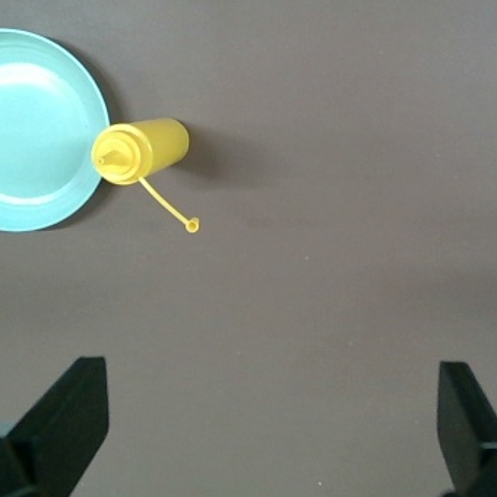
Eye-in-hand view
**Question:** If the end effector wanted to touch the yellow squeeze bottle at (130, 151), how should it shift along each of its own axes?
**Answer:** Move 12.5 cm left, 4.1 cm up and 26.9 cm forward.

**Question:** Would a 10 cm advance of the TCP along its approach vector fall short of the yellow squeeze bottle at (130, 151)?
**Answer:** yes

